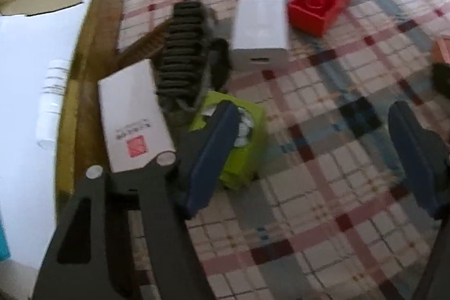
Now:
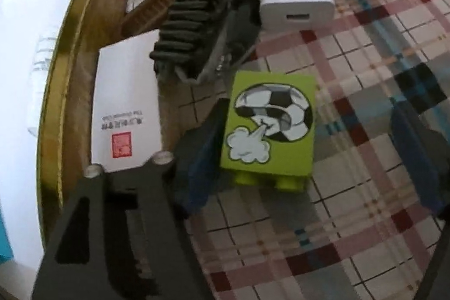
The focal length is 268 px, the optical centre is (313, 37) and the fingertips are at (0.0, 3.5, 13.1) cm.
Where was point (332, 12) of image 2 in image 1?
[287, 56]
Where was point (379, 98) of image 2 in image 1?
[324, 125]
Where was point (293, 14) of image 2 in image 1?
[256, 58]
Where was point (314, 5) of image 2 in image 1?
[272, 50]
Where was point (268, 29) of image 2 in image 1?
[236, 69]
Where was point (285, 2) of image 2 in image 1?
[248, 48]
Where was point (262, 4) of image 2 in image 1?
[231, 49]
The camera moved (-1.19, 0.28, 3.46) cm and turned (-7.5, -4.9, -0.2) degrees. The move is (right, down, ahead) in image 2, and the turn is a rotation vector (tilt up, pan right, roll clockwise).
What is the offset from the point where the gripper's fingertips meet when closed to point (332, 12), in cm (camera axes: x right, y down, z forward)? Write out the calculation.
In image 1: (287, 56)
Lens distortion: small
Corrected for the turn = (287, 56) rotated by (7.5, 4.9, 0.2) degrees = (310, 21)
Shift in x = 310 - 332 = -22 px
Pixels from centre = 310 - 313 = -3 px
Depth = (focal length * move right - pixels from centre * move ahead) / shift = (268 * (-1.19) - (-3) * 3.46) / (-22) = (-318.92 - (-10.38)) / (-22) = -308.54 / (-22) = 14.0 cm
Right of the camera = (x - centre x) * depth / focal length = (332 - 313) * 14.0 / 268 = 1.0 cm
Down from the camera = (y - centre y) * depth / focal length = (12 - 37) * 14.0 / 268 = -1.3 cm
From the fingertips = (right, down, depth) - fingertips = (1.0, -1.3, 14.0) - (0.0, 3.5, 13.1) = (1.0, -4.8, 0.9) cm
Would the fingertips close on that exact spot? no
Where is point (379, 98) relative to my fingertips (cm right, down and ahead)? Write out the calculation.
In image 1: (324, 125)
Lens distortion: small
Corrected for the turn = (324, 125) rotated by (7.5, 4.9, 0.2) degrees = (346, 88)
Shift in x = 346 - 379 = -33 px
Pixels from centre = 346 - 313 = 33 px
Depth = (focal length * move right - pixels from centre * move ahead) / shift = (268 * (-1.19) - 33 * 3.46) / (-33) = (-318.92 - 114.18) / (-33) = -433.1 / (-33) = 13.1 cm
Right of the camera ~ 3.4 cm
Down from the camera ~ 3.1 cm
From the fingertips = (right, down, depth) - fingertips = (3.4, 3.1, 13.1) - (0.0, 3.5, 13.1) = (3.4, -0.4, 0.0) cm
Would the fingertips close on that exact spot? maybe
